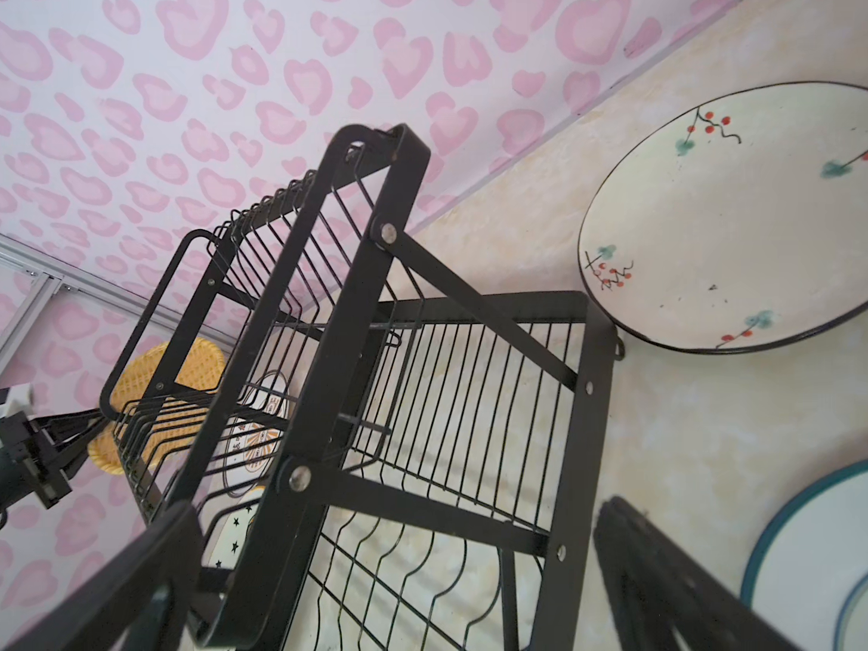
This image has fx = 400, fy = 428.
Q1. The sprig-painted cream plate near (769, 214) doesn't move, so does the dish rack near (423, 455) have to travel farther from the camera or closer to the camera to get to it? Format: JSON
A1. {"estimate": "closer"}

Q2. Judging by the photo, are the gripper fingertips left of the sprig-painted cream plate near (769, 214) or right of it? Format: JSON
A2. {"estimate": "left"}

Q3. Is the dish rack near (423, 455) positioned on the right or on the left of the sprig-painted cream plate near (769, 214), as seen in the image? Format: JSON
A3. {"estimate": "left"}

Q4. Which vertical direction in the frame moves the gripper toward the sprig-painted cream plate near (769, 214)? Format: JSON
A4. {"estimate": "up"}

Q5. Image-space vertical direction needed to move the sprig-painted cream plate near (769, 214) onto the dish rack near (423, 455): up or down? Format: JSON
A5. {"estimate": "down"}

